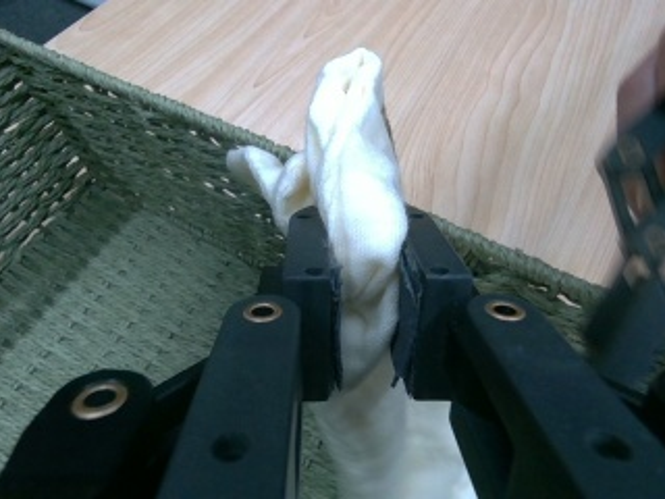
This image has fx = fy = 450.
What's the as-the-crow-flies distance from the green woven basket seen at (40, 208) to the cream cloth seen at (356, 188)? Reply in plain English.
Measured point to point, the green woven basket seen at (40, 208) and the cream cloth seen at (356, 188) are 24.7 centimetres apart.

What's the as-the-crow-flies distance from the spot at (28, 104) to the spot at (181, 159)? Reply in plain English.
Measured point to point, the spot at (28, 104) and the spot at (181, 159) are 9.8 centimetres apart.

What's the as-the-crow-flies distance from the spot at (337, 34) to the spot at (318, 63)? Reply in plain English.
Measured point to point, the spot at (337, 34) and the spot at (318, 63) are 4.3 centimetres apart.

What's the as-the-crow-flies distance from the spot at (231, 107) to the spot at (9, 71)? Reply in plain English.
Measured point to point, the spot at (231, 107) and the spot at (9, 71) are 15.8 centimetres apart.

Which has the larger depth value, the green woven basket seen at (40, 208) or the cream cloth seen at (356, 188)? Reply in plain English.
Looking at the green woven basket seen at (40, 208) and the cream cloth seen at (356, 188), the one further back is the green woven basket.

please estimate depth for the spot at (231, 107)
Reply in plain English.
The camera is separated from the spot at (231, 107) by 34.9 centimetres.

